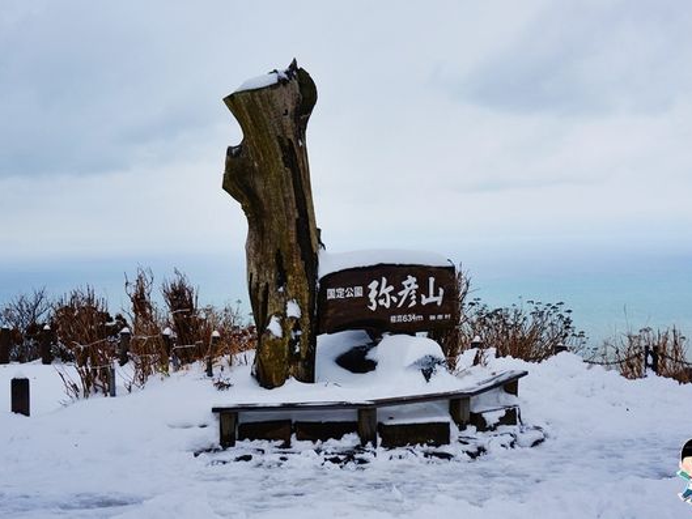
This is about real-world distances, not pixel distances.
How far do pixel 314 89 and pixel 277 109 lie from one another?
87cm

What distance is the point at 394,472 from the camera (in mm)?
5971

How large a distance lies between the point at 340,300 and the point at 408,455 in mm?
2185

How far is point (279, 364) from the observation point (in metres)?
7.52

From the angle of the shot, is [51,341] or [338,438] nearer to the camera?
[338,438]

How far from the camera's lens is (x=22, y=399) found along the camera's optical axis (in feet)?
25.4

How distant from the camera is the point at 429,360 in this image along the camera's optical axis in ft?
25.6

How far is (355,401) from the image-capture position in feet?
21.8

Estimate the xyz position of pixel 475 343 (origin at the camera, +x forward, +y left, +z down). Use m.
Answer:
(10.91, -2.22, 1.44)

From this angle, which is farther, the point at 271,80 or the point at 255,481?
the point at 271,80

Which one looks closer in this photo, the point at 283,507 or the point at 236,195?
the point at 283,507

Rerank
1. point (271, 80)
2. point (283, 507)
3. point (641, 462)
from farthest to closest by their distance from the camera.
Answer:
point (271, 80)
point (641, 462)
point (283, 507)

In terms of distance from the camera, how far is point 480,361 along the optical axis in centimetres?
1073

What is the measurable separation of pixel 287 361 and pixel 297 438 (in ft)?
3.58

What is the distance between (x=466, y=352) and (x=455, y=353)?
6.93 feet

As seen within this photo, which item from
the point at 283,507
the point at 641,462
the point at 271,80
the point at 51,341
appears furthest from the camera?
the point at 51,341

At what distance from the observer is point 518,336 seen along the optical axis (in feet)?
42.9

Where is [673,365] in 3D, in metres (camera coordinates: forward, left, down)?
(11.95, -6.15, 1.99)

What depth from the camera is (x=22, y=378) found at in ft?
25.3

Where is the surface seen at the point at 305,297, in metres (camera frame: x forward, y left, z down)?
(7.69, 0.49, 0.46)

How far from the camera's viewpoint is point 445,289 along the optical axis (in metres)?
8.41

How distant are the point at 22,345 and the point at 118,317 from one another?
812 centimetres

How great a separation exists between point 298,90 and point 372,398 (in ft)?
12.6
